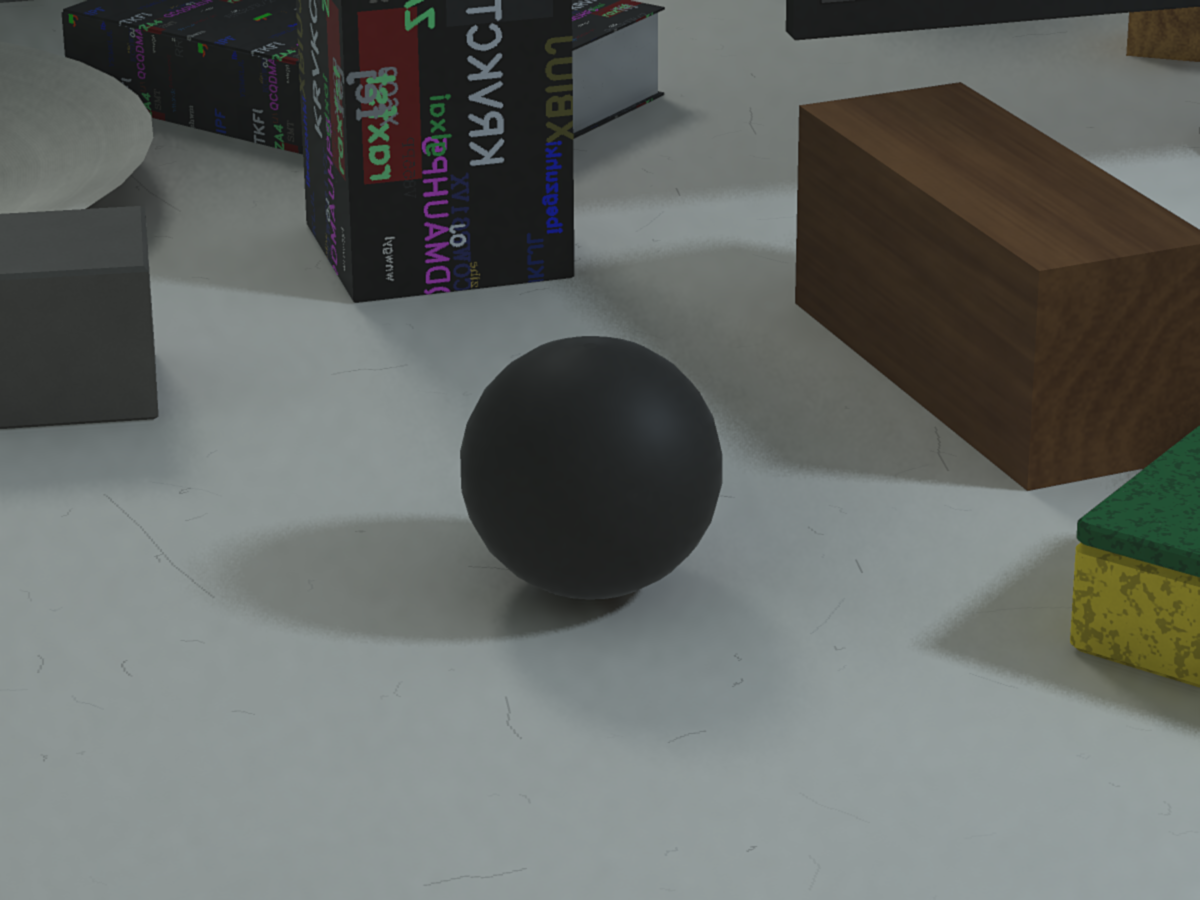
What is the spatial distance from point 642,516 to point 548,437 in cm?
3.0

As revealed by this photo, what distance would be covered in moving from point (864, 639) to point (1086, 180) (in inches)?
7.14

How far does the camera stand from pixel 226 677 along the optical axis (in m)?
0.800

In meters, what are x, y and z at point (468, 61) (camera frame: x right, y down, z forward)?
(-0.040, -0.118, 0.995)

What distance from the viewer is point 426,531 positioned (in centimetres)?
87.2

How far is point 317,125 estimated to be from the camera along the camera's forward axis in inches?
40.82

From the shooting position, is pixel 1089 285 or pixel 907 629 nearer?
pixel 907 629

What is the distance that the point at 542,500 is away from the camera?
31.47 inches

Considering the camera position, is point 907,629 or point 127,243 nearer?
point 907,629

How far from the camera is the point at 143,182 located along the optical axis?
1117mm

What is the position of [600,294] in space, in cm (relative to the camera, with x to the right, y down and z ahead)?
(0.0, -4.9, 102.3)

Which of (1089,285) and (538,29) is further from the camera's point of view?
(538,29)

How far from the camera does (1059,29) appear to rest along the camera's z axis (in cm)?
126.5

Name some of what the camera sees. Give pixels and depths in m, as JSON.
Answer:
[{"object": "block", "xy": [1000, 281], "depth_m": 0.886}]

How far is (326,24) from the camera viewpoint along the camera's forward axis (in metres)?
1.002

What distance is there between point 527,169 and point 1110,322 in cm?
21.5

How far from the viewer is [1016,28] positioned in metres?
1.267

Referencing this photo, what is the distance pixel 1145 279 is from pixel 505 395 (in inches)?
7.33
